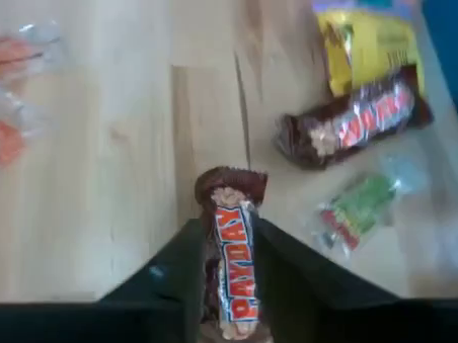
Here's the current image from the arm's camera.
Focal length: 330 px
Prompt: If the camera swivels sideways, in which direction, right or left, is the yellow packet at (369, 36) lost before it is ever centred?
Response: Left.

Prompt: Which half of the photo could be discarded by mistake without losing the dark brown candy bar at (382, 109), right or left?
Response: Left.

